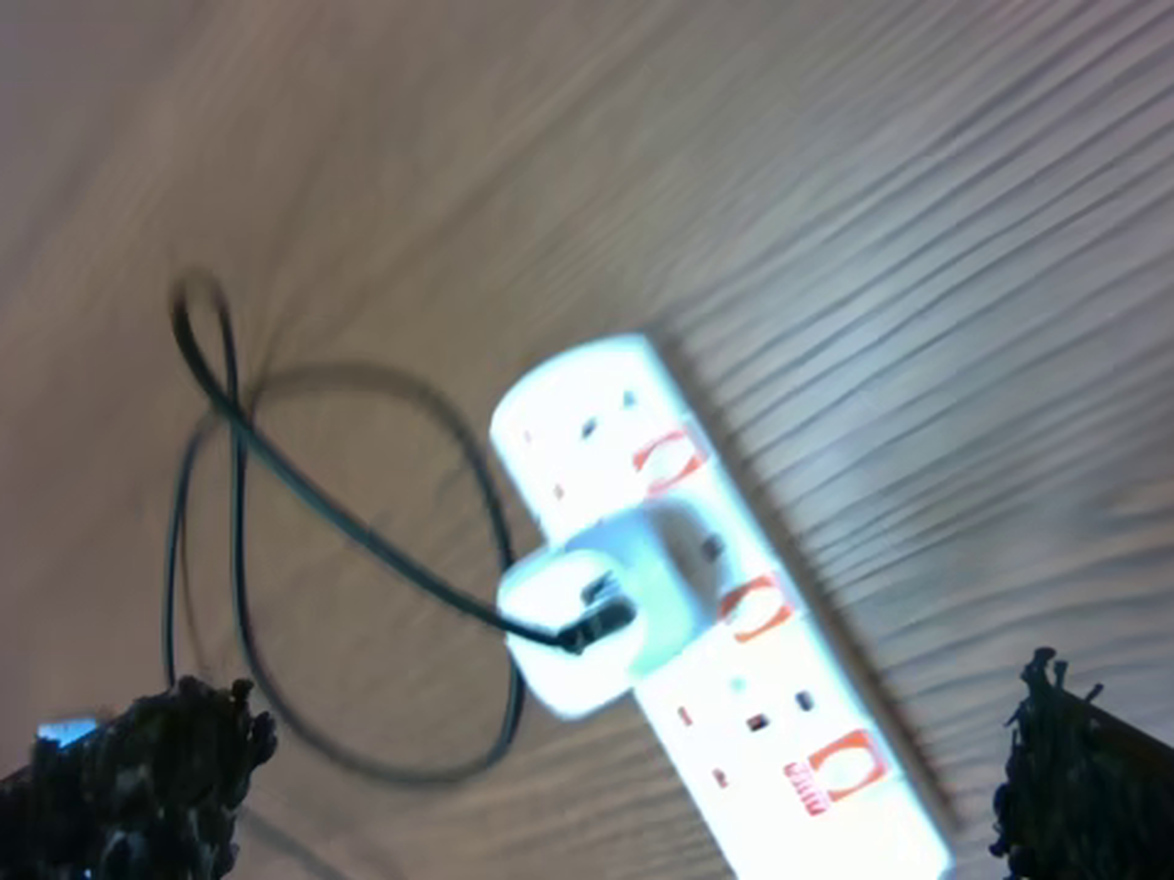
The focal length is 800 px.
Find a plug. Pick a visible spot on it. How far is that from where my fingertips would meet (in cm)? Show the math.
Where the fingertips would meet: at (634, 727), depth ≈ 9.5 cm
Plug: at (607, 587), depth ≈ 22.7 cm
Forward = object depth - fingertip depth = 22.7 - 9.5 = 13.2 cm
Right of the fingertips ≈ -0.8 cm
Down from the fingertips ≈ 0.8 cm
Distance = √(forward² + right² + down²) = √(13.2² + (-0.8)² + 0.8²) = 13.2 cm
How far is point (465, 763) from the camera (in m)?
0.339
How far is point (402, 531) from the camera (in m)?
0.343
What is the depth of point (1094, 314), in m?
0.221
